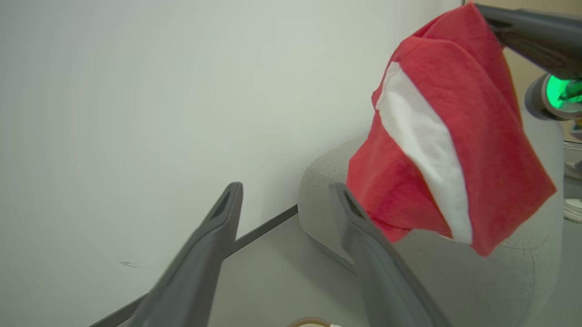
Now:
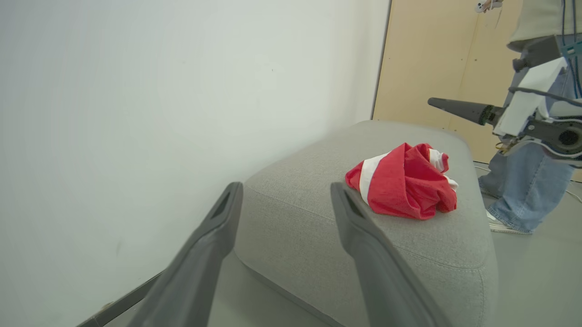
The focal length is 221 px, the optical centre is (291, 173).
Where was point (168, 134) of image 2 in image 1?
[248, 126]
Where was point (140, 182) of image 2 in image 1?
[229, 165]
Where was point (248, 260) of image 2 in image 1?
[312, 232]
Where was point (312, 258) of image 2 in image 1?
hidden
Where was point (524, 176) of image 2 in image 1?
out of view
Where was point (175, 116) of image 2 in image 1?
[253, 111]
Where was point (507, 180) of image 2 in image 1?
out of view
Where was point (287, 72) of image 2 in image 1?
[349, 60]
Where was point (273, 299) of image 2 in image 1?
[332, 267]
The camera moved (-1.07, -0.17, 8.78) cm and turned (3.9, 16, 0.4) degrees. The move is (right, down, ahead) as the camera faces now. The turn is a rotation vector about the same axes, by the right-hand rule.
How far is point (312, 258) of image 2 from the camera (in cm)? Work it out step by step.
In image 1: hidden, so can't triangulate
Depth by eye ≈ 45.1 cm
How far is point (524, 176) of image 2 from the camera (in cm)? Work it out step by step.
In image 1: out of view, so can't triangulate
Depth by eye ≈ 77.1 cm
